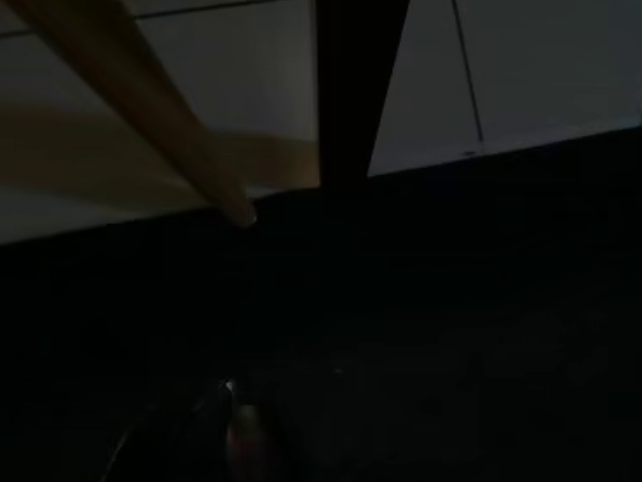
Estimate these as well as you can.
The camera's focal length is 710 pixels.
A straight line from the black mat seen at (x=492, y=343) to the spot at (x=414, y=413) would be one hundred two millimetres long.
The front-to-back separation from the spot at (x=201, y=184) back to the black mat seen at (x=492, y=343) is one hundred fourteen millimetres.
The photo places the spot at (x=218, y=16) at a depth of six hundred ninety-eight millimetres.
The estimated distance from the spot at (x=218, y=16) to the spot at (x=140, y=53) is three hundred twenty-one millimetres.
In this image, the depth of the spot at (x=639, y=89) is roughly seven hundred nine millimetres.
